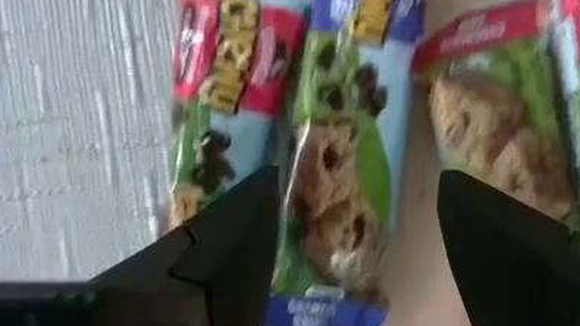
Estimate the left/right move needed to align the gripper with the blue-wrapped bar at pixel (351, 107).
Left by 3 millimeters.
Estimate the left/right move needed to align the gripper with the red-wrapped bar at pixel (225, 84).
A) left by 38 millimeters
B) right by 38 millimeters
A) left by 38 millimeters
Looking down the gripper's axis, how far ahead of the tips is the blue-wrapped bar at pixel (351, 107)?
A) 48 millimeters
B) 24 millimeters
B) 24 millimeters
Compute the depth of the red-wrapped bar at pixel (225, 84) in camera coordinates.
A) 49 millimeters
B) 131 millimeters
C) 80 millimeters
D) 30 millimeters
B) 131 millimeters
